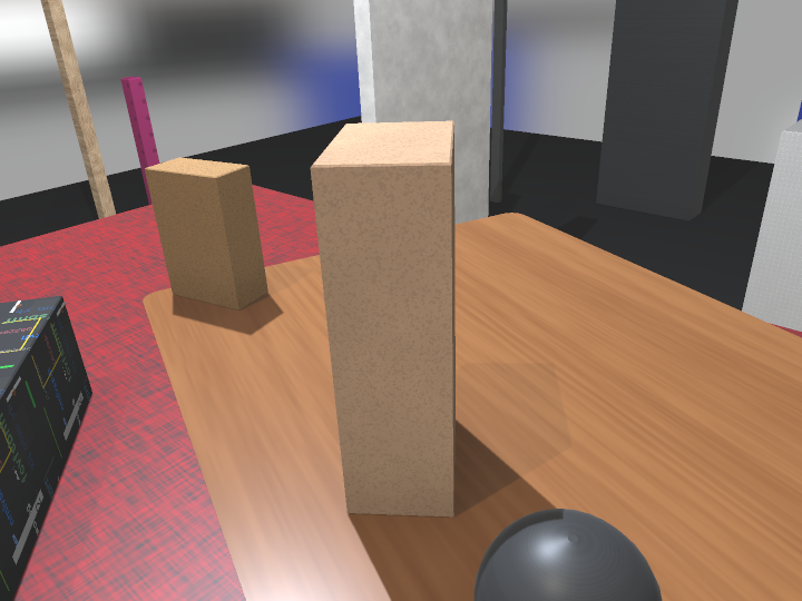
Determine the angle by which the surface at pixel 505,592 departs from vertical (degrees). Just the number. 40
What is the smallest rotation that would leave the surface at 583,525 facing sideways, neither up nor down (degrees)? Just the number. 74
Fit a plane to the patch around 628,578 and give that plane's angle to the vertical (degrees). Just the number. 53
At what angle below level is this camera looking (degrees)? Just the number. 27
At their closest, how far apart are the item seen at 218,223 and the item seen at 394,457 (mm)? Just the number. 189
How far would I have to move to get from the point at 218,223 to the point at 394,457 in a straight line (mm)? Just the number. 275
